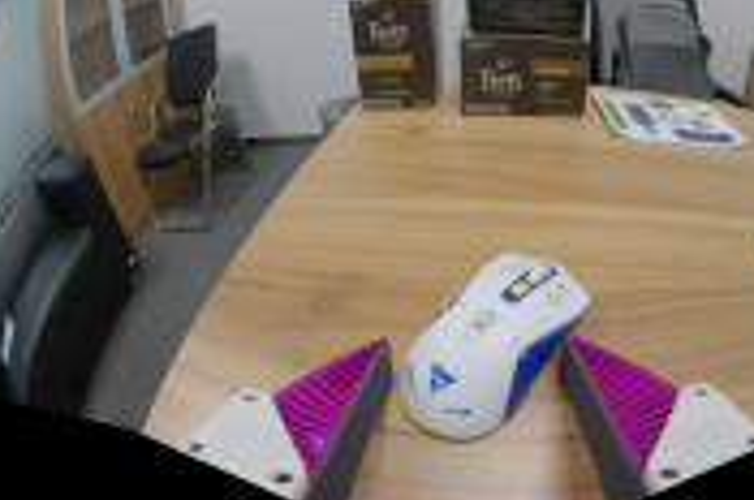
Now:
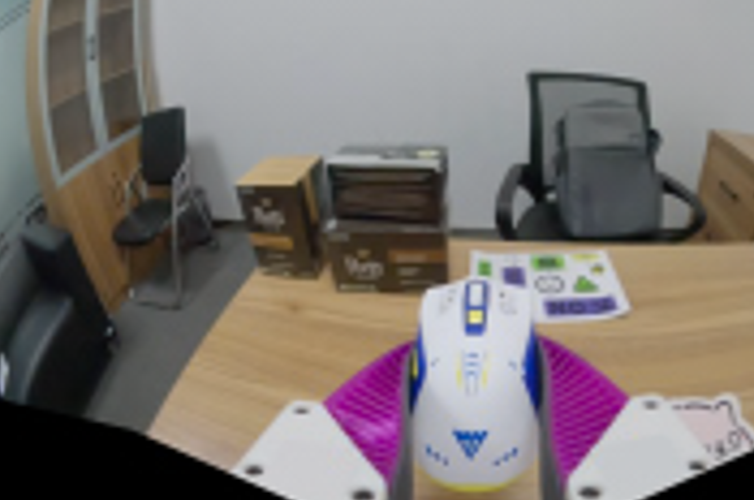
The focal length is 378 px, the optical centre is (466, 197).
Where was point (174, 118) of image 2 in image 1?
[204, 35]
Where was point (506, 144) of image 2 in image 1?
hidden
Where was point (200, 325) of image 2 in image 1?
[228, 238]
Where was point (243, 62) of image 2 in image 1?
out of view
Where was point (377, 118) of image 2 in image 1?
hidden
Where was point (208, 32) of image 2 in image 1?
out of view
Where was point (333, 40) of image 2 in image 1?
out of view
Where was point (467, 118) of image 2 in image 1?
hidden
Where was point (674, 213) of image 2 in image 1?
hidden
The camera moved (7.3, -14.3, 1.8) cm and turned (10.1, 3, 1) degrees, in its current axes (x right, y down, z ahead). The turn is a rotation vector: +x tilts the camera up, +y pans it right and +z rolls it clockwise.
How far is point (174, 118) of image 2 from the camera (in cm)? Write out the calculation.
In image 1: (204, 35)
Lens distortion: too large to triangulate
Estimated depth ~ 147.7 cm
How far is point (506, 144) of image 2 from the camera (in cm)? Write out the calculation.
In image 1: hidden, so can't triangulate
Estimated depth ~ 168.1 cm
